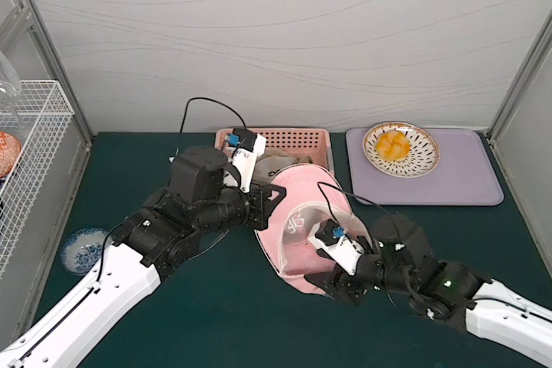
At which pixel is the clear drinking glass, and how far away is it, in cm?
(4, 85), 69.8 cm
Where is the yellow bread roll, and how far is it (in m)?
(393, 145), 1.165 m
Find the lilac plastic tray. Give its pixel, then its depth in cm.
(465, 172), 113.5 cm
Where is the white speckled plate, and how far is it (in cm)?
(422, 159), 116.4 cm
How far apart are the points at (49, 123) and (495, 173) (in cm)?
105.5
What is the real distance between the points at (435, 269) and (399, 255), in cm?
6.8
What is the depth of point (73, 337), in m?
0.430
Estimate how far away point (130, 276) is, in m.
0.477
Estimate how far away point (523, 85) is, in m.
1.119
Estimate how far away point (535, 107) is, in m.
1.104
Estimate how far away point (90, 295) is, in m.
0.458
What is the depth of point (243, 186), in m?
0.629
